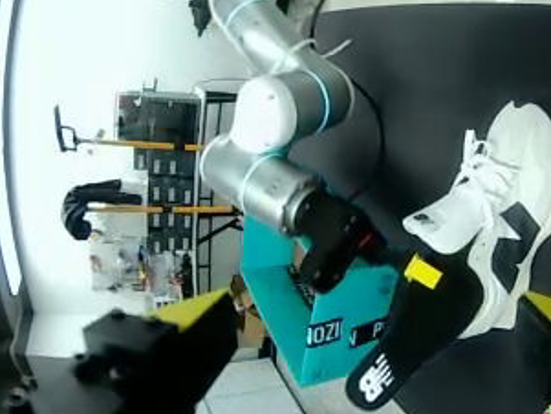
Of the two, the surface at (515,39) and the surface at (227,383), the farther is the surface at (227,383).
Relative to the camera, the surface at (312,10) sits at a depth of 8.9 ft.
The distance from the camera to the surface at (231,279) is 12.8 ft.
